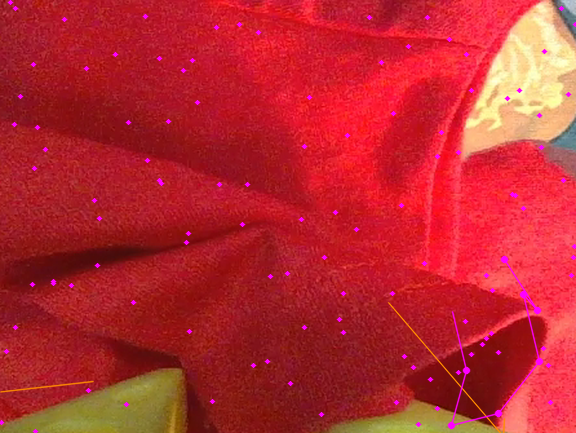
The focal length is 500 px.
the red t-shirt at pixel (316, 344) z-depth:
3.1 inches
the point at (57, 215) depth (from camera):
3.5 inches
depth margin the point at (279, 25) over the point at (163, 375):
0.8 inches
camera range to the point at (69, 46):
4.0 inches
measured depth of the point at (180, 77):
4.2 inches
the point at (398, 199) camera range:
4.6 inches
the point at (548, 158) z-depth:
4.9 inches
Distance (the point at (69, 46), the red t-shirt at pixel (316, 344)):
3.1 inches
